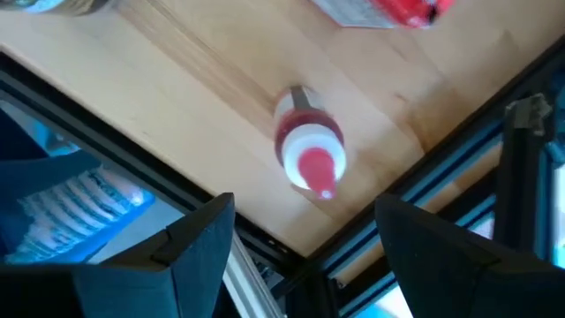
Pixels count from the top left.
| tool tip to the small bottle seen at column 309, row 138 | 0.029 meters |
